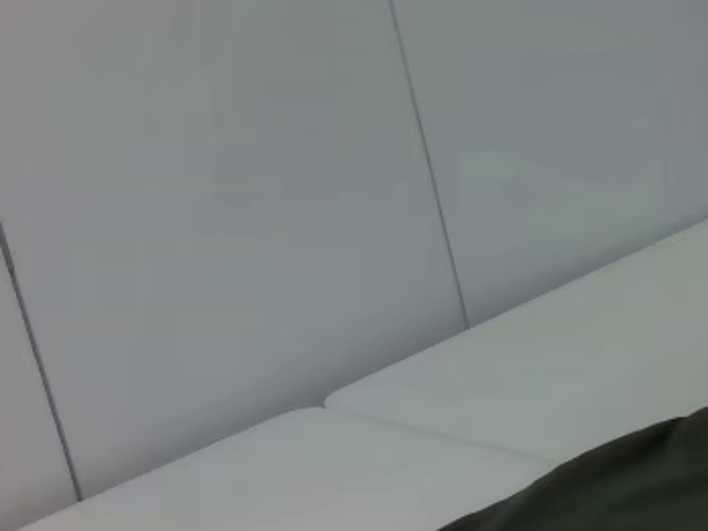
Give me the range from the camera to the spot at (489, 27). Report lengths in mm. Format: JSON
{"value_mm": 1132}
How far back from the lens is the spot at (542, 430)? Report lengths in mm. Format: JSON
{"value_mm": 826}
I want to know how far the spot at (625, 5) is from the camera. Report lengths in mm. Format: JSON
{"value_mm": 1202}
